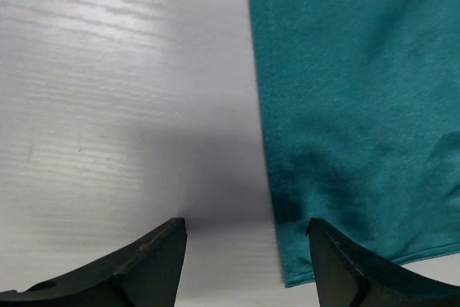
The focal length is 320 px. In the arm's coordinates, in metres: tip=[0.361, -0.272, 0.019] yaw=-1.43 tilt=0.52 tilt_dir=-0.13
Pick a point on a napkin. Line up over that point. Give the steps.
Napkin: at (381, 127)
Where the gripper would land: (245, 218)
Error right in the picture ≈ 0.062 m
Error up in the picture ≈ 0.042 m
Picture right, in the arm's axes = (cos(yaw), sin(yaw)) = (cos(-1.43), sin(-1.43)) = (0.140, -0.990)
Picture up, in the arm's axes = (-sin(yaw), cos(yaw)) = (0.990, 0.140)
Move = error right × picture right + error up × picture up = 0.062 × (0.140, -0.990) + 0.042 × (0.990, 0.140) = (0.050, -0.055) m
New position = tip + move = (0.361, -0.272) + (0.050, -0.055) = (0.411, -0.327) m
Length of the move = √(0.050² + (-0.055)²) = 0.074 m
Lined up before moving (within 0.02 m)? 0.074 ≥ 0.02, so no
